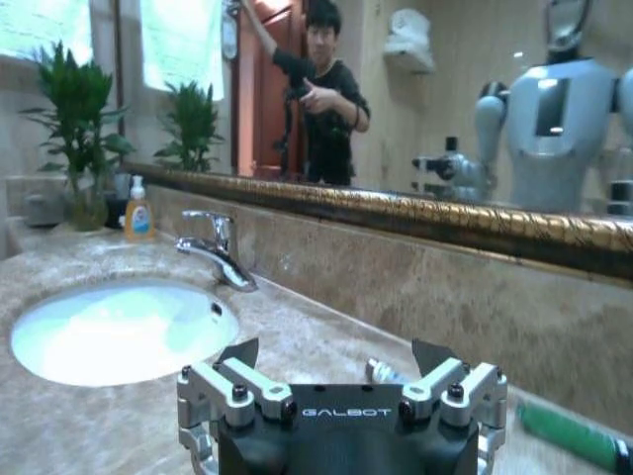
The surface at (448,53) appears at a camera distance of 286cm.
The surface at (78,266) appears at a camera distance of 77cm.
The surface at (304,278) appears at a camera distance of 68cm.
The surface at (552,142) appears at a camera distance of 104cm.
